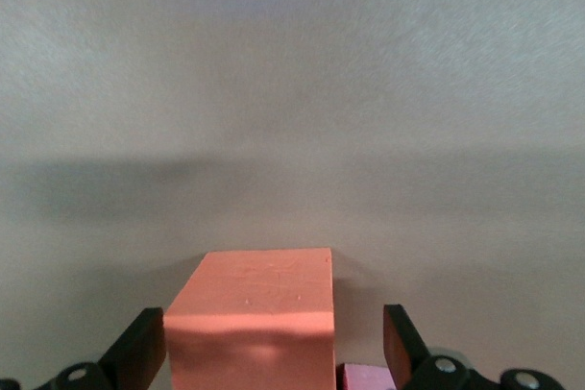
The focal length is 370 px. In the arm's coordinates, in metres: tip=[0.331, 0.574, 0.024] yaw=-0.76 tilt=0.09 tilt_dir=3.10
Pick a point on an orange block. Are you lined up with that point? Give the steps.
Orange block: pixel (252, 323)
Going straight down, the gripper lands at: (275, 310)
Error right in the picture ~ -0.002 m
Error up in the picture ~ 0.016 m, after correcting for the viewing angle (in raw pixels, the point is below the landing spot)
Picture right, in the arm's axes = (cos(yaw), sin(yaw)) = (cos(-0.76), sin(-0.76)) = (0.725, -0.689)
Picture up, in the arm's axes = (-sin(yaw), cos(yaw)) = (0.689, 0.725)
Move = error right * picture right + error up * picture up = -0.002 * (0.725, -0.689) + 0.016 * (0.689, 0.725) = (0.010, 0.013) m
Target = tip + move = (0.331, 0.574) + (0.010, 0.013) = (0.341, 0.587) m
Length of the move = sqrt(0.010**2 + 0.013**2) = 0.016 m
Lined up (within 0.02 m)? 0.016 < 0.02, so yes
